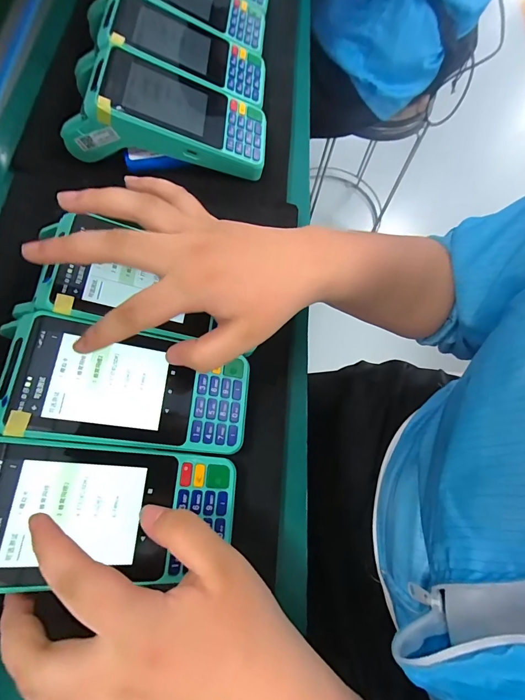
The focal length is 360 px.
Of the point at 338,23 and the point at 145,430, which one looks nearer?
the point at 145,430

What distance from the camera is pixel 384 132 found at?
34.62 inches

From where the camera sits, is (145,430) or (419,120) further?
(419,120)

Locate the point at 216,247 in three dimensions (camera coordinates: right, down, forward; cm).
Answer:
(-2.7, -6.0, 21.0)

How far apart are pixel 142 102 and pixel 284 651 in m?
0.385

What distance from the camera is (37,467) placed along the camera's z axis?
200 millimetres

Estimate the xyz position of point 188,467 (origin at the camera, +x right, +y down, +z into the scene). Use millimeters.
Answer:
(-47, 75, 229)

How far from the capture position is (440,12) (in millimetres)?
670

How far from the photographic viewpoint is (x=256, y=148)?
1.087 feet

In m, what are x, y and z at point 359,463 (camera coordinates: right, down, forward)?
(0.107, 0.126, 0.400)

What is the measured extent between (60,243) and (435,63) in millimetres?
867

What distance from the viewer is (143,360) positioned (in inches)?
9.33

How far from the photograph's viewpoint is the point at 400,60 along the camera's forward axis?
706 mm

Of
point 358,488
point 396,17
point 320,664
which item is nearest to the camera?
point 320,664

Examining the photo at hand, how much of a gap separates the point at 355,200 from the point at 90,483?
1570 millimetres

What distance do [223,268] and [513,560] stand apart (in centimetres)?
20.7

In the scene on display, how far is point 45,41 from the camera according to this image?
0.377 m

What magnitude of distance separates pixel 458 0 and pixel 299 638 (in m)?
0.988

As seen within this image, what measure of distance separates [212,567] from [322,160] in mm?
1517

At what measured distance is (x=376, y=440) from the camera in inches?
16.18

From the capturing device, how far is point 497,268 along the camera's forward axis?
0.860 ft

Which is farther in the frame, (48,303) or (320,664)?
(48,303)

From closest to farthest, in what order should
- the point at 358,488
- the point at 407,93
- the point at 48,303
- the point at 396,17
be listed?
the point at 48,303
the point at 358,488
the point at 396,17
the point at 407,93
